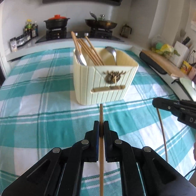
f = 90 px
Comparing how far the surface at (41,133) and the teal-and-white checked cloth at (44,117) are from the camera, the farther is the teal-and-white checked cloth at (44,117).
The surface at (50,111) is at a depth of twenty-three centimetres.
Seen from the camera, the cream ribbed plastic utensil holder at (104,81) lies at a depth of twenty-one centimetres.
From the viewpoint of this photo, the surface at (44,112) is twenty-three centimetres away.
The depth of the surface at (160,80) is forty-four centimetres.
